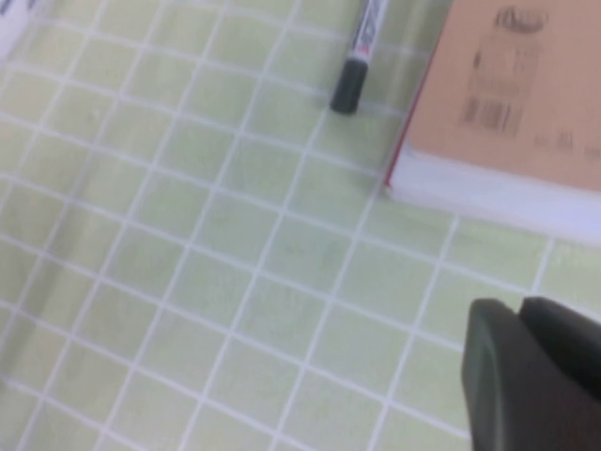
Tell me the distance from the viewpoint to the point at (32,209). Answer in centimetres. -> The depth is 38 cm.
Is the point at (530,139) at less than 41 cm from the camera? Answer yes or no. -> yes
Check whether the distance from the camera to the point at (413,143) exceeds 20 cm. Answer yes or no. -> yes
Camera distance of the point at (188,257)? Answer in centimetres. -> Depth: 34 cm.
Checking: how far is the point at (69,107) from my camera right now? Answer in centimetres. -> Maybe 40 cm.
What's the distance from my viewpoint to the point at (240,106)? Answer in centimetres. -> 36 cm from the camera.
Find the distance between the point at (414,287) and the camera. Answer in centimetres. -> Estimated at 30 cm.
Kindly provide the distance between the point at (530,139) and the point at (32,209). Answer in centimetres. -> That's roughly 31 cm.
